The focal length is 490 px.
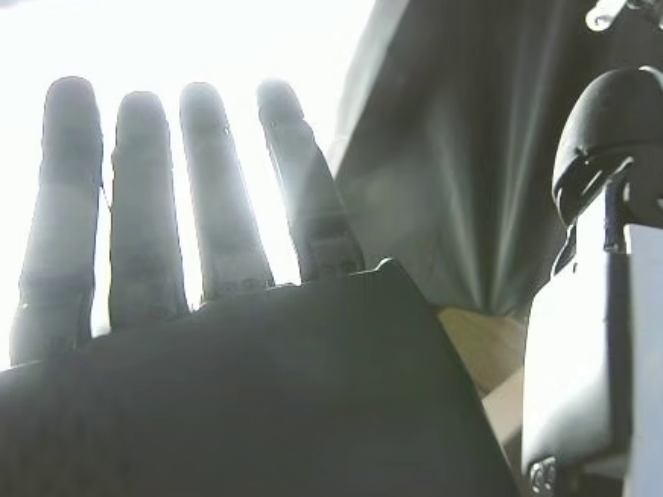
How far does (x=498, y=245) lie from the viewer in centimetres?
108.4

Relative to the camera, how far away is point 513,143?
90.9 centimetres

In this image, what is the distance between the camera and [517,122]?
877 millimetres

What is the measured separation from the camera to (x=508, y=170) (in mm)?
951

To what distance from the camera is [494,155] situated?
93.2 cm

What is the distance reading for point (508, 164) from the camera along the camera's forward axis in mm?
940

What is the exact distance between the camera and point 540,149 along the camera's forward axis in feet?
2.971
